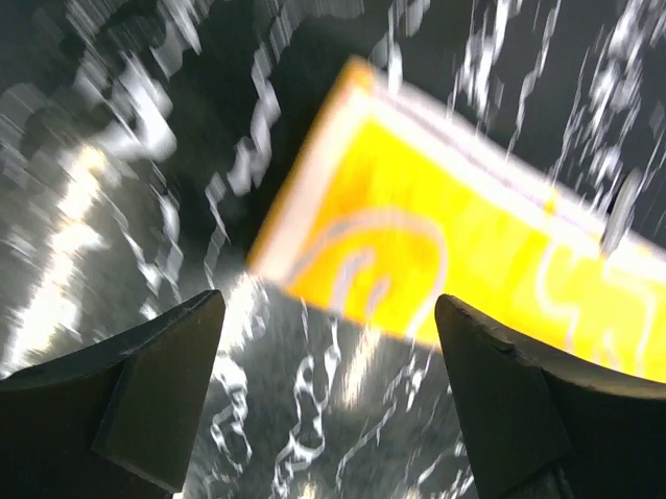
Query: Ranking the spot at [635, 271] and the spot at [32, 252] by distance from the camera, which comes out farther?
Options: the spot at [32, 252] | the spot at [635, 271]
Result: the spot at [635, 271]
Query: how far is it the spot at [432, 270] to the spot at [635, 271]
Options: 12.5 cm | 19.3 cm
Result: 19.3 cm
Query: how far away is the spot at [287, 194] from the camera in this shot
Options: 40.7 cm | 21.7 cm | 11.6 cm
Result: 21.7 cm
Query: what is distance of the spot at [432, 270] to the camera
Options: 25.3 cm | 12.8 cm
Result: 25.3 cm
